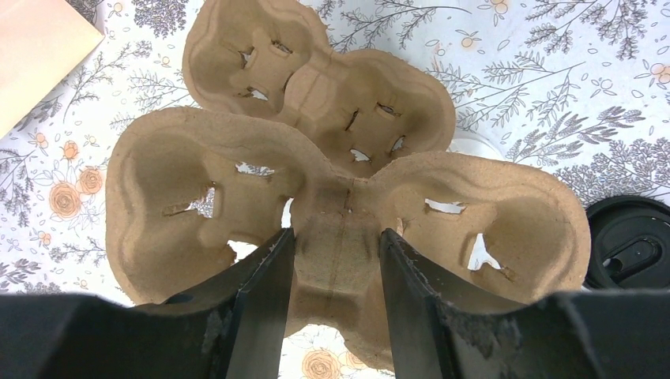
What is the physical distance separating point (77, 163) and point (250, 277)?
0.374 meters

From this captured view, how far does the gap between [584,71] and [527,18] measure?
6.4 centimetres

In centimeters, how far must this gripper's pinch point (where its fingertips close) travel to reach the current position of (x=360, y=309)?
3.8

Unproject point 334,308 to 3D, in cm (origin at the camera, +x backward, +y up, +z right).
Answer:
(-15.5, -5.2, -0.2)

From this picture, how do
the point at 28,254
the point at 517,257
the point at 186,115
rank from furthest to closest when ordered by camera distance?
1. the point at 28,254
2. the point at 517,257
3. the point at 186,115

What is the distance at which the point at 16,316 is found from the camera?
0.033 m

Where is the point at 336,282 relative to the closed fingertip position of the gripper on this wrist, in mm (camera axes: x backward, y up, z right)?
(0, -21, 0)

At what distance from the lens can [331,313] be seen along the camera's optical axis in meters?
0.154

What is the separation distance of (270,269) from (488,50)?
277 millimetres

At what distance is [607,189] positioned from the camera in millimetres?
283

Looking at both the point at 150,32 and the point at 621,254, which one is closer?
the point at 621,254

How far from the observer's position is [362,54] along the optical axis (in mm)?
244

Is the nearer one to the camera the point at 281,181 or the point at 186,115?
the point at 186,115

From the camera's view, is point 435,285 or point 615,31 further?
point 615,31

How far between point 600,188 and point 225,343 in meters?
0.329

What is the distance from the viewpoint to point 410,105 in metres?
0.261

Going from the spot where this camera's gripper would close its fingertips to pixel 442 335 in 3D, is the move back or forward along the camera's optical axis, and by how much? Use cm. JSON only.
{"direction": "back", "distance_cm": 9.2}

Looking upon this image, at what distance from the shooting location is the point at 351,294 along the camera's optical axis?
0.501 feet

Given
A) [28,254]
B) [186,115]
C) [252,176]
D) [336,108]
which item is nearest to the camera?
[186,115]

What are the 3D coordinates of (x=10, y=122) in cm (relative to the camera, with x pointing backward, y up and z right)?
(-31.9, 6.7, -30.9)

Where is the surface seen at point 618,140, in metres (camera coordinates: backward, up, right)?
(-0.278, 0.044, 0.230)

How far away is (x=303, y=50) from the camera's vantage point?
10.75 inches

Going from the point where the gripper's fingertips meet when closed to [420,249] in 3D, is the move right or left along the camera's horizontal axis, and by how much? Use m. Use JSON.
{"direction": "right", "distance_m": 0.047}

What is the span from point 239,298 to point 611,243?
0.309 meters

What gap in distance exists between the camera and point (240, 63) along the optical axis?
296 mm

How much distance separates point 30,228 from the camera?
0.379 meters

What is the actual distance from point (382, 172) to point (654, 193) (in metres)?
0.277
